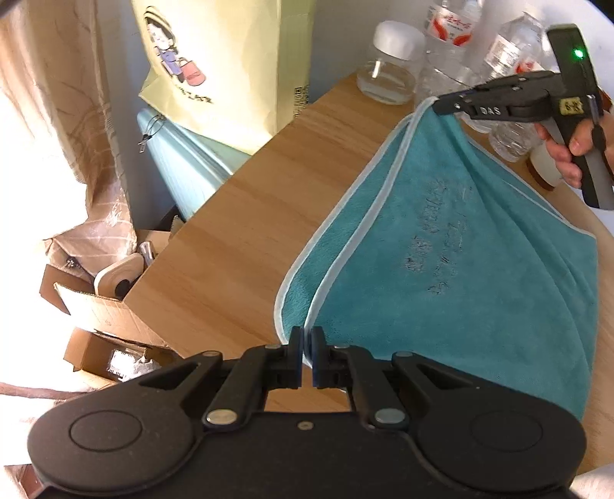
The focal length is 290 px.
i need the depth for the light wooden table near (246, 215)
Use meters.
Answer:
0.242
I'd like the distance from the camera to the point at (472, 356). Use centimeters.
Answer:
16.3
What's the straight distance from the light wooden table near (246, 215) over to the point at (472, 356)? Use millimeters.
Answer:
210
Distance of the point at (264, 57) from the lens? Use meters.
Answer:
0.248
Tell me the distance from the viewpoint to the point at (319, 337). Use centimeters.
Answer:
11.7
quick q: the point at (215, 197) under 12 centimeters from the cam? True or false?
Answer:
false
